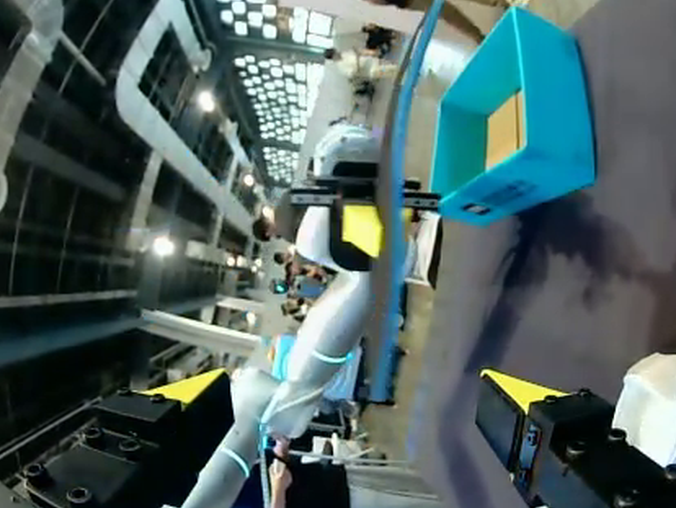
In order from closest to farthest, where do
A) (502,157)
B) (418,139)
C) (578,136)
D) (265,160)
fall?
(578,136) < (502,157) < (418,139) < (265,160)

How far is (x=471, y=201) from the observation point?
0.599 meters

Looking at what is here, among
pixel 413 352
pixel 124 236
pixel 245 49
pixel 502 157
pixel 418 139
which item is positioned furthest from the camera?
pixel 245 49

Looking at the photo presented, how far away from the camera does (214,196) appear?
7.498 m

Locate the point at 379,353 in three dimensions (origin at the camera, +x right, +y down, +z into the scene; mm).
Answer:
(24, 57, 191)

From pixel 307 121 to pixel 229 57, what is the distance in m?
2.420

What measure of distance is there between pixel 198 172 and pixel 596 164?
753.2 cm

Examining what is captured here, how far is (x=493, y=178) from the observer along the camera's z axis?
0.478 metres

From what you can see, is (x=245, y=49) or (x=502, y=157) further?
(x=245, y=49)

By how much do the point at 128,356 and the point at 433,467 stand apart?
672.0 cm

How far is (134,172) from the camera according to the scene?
5.154m

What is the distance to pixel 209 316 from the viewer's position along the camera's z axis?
7180 millimetres

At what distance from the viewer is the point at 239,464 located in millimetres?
462

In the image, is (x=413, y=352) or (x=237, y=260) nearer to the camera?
(x=413, y=352)

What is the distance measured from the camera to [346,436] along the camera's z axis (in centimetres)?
436.1

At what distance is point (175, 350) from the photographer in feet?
22.624

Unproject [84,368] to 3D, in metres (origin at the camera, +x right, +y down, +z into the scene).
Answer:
(-4.262, 1.897, 4.356)

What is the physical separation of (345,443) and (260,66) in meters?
7.288

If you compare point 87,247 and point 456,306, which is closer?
point 456,306

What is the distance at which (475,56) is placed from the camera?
56.2 cm

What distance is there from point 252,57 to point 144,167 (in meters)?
3.400

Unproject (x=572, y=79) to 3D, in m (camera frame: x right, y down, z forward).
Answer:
(0.370, -0.280, 0.402)

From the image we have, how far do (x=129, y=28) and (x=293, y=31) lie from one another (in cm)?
340.2
